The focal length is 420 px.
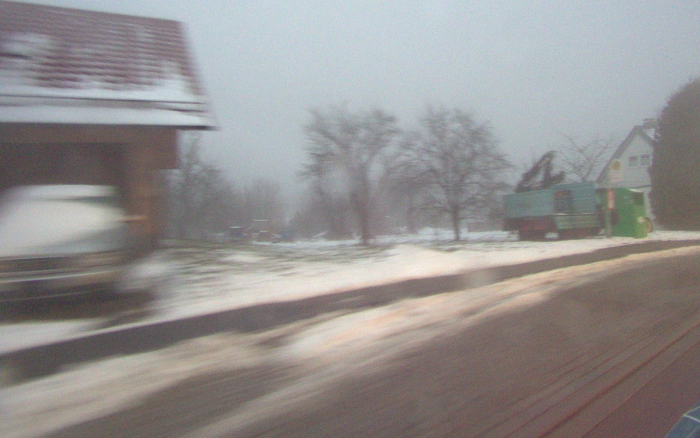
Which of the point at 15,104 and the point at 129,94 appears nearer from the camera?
the point at 15,104

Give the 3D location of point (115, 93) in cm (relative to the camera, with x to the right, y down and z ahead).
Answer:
(-480, -247, 869)

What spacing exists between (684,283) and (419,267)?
515 centimetres

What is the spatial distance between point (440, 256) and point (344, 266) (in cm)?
238

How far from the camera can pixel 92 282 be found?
5.14 meters

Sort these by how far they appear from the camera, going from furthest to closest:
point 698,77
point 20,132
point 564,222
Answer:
point 564,222 → point 20,132 → point 698,77

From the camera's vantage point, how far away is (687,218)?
1003 inches

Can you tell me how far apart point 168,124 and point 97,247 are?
13.2 feet

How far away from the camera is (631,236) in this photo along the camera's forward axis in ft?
55.7

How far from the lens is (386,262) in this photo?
354 inches

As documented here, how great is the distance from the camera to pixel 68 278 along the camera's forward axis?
492cm

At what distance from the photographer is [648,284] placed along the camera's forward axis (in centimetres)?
810

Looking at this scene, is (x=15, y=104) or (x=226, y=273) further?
(x=15, y=104)

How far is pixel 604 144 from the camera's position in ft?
80.7

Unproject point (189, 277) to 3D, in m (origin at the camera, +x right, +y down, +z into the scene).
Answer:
(-2.54, 0.89, 6.79)

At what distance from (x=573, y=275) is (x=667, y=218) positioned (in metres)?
23.6

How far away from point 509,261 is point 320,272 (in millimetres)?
5013

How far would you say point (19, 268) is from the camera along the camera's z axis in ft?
15.7

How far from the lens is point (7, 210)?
19.5 ft

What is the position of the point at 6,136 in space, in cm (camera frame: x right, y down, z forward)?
(-666, -154, 827)

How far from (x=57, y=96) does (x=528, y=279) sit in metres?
9.74

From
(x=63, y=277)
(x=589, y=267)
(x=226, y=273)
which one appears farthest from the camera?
(x=589, y=267)

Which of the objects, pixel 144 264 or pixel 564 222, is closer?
pixel 144 264
